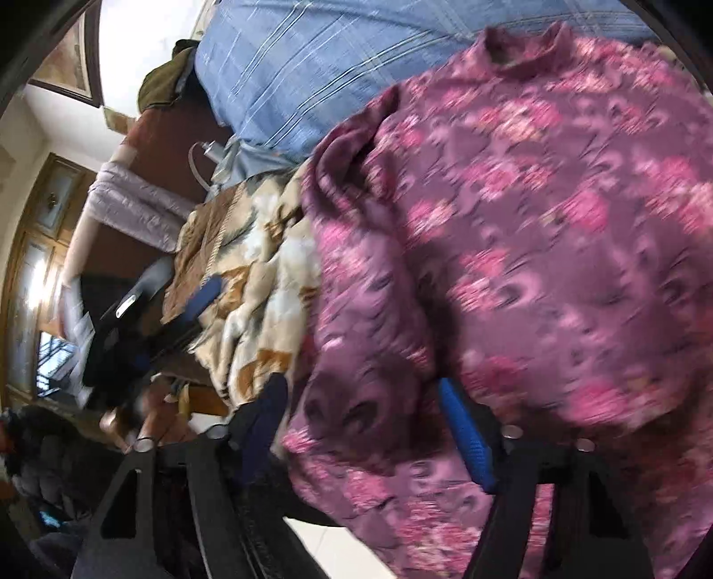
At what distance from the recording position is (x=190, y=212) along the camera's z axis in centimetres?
62.0

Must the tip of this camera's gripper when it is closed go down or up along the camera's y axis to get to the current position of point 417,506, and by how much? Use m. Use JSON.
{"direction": "down", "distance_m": 0.084}

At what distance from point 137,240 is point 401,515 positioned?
795mm

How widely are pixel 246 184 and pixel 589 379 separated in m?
0.588

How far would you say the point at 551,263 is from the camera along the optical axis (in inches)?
4.18

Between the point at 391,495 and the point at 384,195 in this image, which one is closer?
the point at 391,495

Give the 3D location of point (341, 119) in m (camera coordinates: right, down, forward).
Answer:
(-0.034, -0.311, 0.382)

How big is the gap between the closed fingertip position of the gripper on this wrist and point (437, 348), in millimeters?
50

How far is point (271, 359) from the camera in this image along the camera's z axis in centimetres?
31.7

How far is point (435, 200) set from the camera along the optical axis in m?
0.180

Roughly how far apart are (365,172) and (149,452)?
270mm

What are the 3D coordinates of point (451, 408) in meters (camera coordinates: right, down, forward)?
(0.033, 0.037, 0.092)

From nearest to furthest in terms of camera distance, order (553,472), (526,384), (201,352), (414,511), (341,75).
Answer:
(553,472), (526,384), (414,511), (341,75), (201,352)

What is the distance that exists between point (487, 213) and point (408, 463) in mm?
155

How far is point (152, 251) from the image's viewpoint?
0.568 metres

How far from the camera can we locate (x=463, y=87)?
0.183 meters

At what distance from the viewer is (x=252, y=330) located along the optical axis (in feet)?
1.273

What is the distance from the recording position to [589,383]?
3.29 inches

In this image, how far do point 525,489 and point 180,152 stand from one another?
0.897m

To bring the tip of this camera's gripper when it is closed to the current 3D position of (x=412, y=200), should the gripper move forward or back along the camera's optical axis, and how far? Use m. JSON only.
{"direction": "forward", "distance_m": 0.070}

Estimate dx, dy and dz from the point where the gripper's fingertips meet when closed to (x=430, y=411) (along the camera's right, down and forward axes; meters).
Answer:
(0.038, 0.022, 0.014)

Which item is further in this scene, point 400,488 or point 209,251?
point 209,251

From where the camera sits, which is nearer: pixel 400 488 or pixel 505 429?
pixel 505 429

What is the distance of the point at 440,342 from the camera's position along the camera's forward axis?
15.2 cm

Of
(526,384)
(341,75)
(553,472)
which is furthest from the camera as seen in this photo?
(341,75)

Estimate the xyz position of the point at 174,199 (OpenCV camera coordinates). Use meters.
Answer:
(-0.509, -0.290, 0.584)

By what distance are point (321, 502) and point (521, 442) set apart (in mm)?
203
